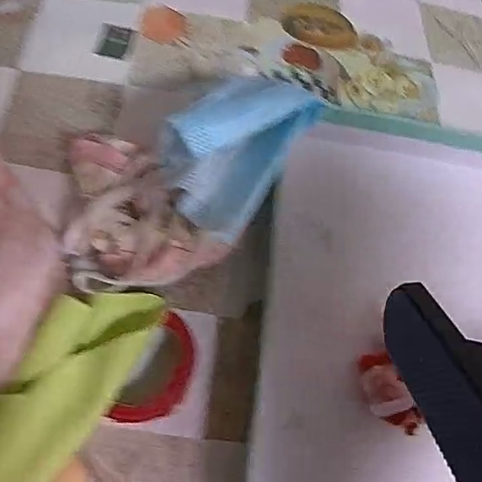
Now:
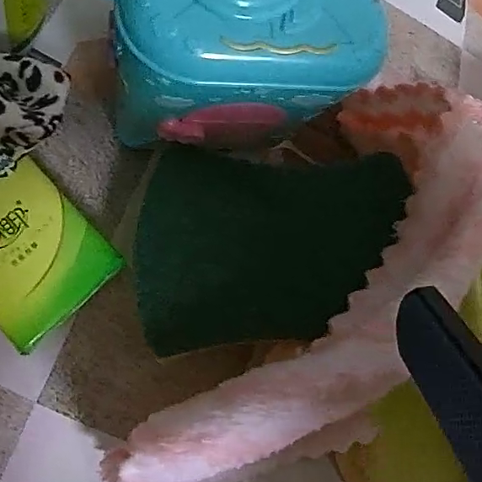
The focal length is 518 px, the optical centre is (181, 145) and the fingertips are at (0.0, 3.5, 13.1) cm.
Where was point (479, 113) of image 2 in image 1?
[98, 154]
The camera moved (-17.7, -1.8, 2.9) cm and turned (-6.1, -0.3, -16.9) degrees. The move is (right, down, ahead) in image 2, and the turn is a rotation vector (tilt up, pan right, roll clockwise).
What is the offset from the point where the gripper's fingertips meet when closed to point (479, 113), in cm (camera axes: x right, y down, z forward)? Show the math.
In image 1: (98, 154)
Lens distortion: too large to triangulate
Depth ≈ 21.6 cm
Right of the camera ≈ 14.1 cm
Down from the camera ≈ -1.5 cm
Offset = (right, down, depth) - fingertips = (14.1, -1.5, 21.6) - (0.0, 3.5, 13.1) = (14.1, -5.0, 8.5) cm
Is that point where the fingertips would close? no
